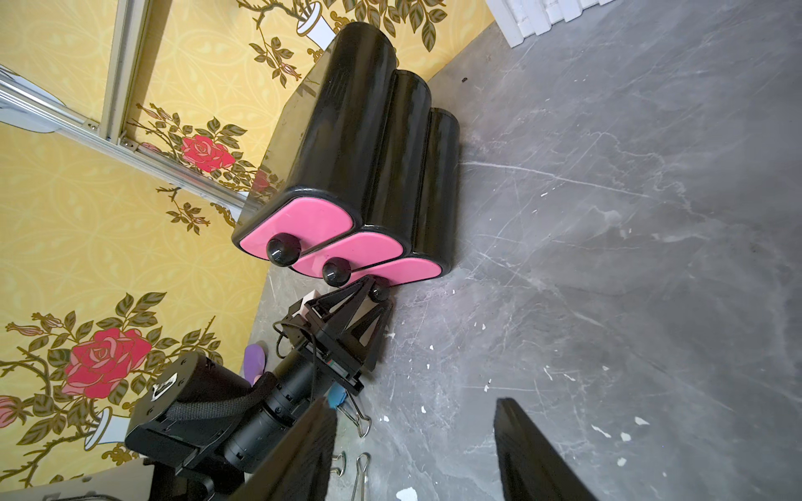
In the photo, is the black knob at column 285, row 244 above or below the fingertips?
Above
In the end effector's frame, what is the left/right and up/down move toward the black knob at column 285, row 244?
Left by 11.7 cm; down by 2.5 cm
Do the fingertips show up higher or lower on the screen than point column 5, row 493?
Higher
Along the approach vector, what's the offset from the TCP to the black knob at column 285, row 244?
17.6 cm
